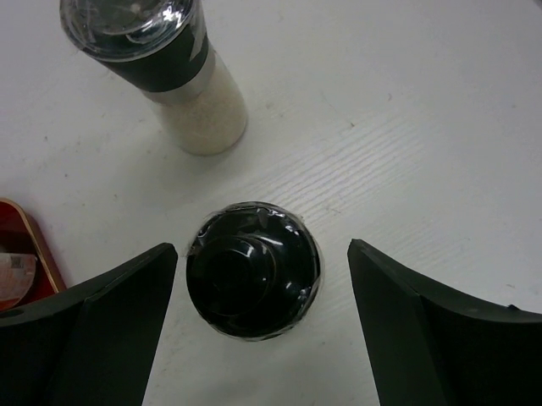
Point to a dark-topped jar, then give the depth in centimetres.
(252,275), 11.4 centimeters
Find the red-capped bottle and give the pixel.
I can't see the red-capped bottle here.
Do you have the table in sight? Reply YES or NO.
YES.
